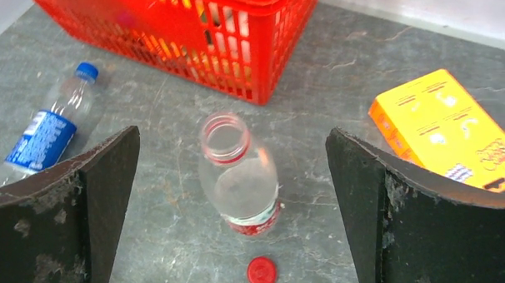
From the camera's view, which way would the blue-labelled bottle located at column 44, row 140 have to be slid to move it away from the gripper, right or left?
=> left
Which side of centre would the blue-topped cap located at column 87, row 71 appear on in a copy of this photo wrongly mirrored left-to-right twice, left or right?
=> left
